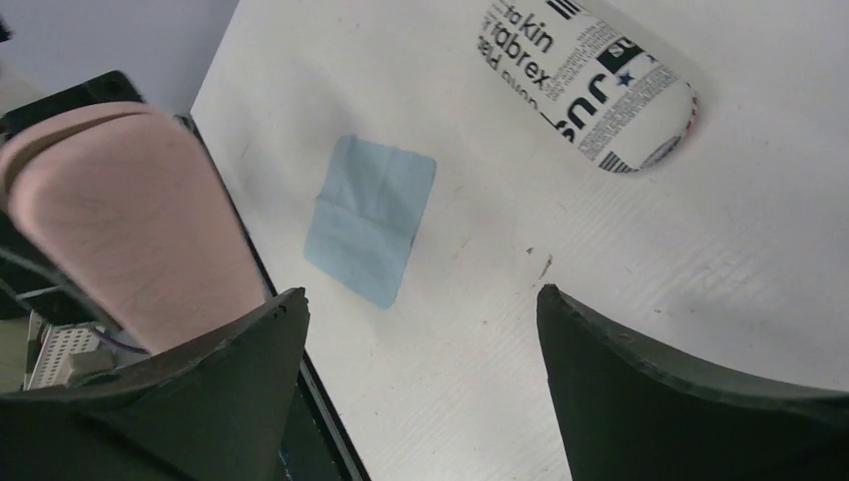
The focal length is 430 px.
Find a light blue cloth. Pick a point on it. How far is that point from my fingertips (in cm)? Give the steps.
Where the fingertips would meet: at (421, 296), depth: about 14.9 cm
Light blue cloth: at (375, 190), depth: about 39.7 cm
Forward = object depth - fingertip depth = 39.7 - 14.9 = 24.8 cm
Right of the fingertips: about -4.4 cm
Down from the fingertips: about -6.7 cm
Distance = sqrt(forward^2 + right^2 + down^2) = sqrt(24.8^2 + (-4.4)^2 + (-6.7)^2) = 26.1 cm
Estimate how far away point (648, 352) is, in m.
0.09
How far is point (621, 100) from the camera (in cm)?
23.1
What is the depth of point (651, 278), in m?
0.24
